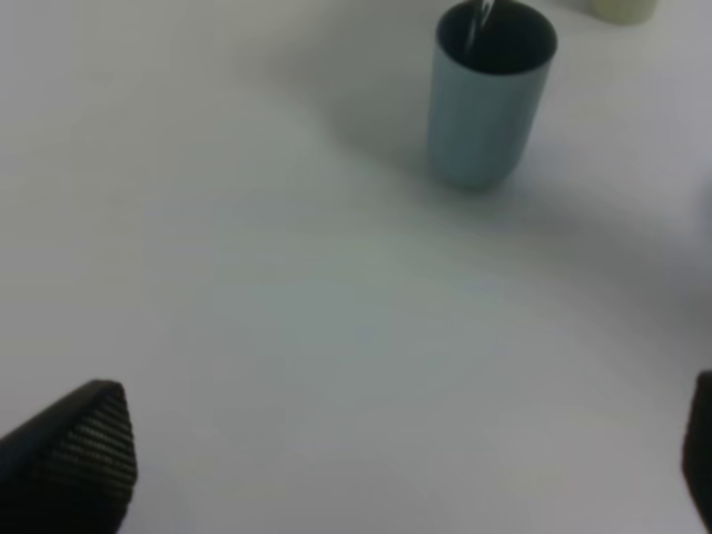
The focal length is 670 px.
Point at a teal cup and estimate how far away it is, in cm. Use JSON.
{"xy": [491, 95], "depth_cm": 36.3}
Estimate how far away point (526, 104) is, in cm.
37.5
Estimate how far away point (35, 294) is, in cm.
37.5
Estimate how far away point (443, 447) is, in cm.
31.7
